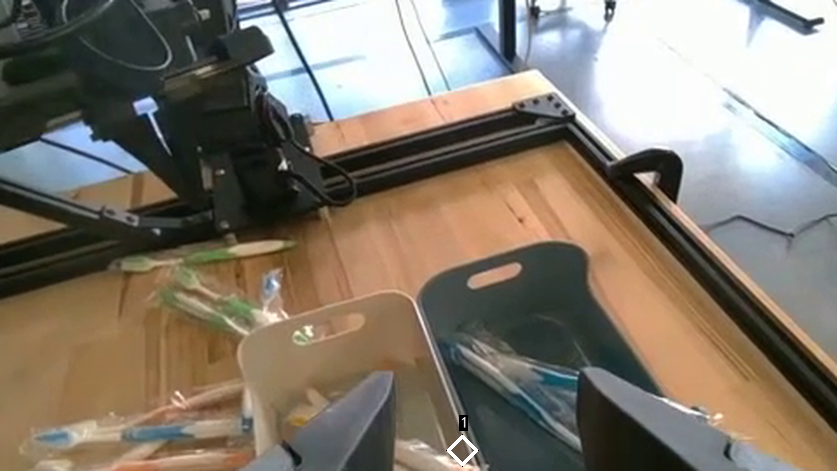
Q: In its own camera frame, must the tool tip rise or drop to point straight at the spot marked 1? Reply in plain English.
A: For the jaws to point directly at the spot marked 1, the camera frame direction is down.
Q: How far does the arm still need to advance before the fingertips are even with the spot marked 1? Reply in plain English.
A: Depth-wise, along the approach, the spot marked 1 lies in front of the fingers by 20.5 centimeters.
